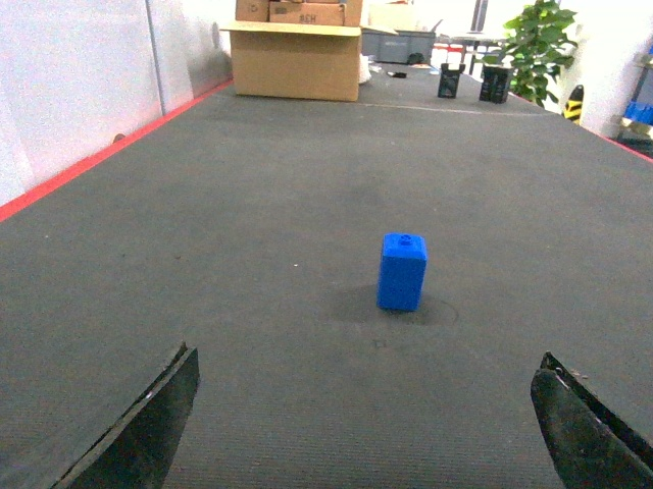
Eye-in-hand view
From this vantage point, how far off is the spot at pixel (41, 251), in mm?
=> Close to 522 mm.
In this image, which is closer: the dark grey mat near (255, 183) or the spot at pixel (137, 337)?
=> Closer: the spot at pixel (137, 337)
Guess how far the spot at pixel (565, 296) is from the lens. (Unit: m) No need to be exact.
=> That's 0.48 m.
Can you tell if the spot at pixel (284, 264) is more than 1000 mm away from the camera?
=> no
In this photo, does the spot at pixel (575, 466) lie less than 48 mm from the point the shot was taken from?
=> no
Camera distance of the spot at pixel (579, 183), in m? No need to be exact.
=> Around 0.85 m.
